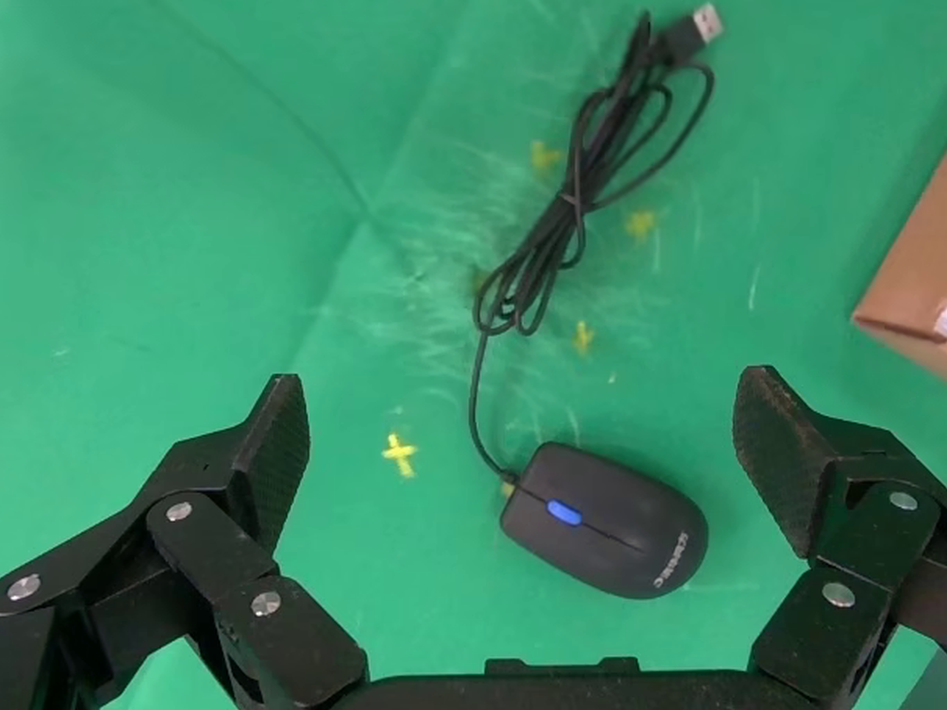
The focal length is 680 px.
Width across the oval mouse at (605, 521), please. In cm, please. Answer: 5.7
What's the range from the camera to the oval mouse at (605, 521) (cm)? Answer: 30.8
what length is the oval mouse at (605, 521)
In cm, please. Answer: 10.4
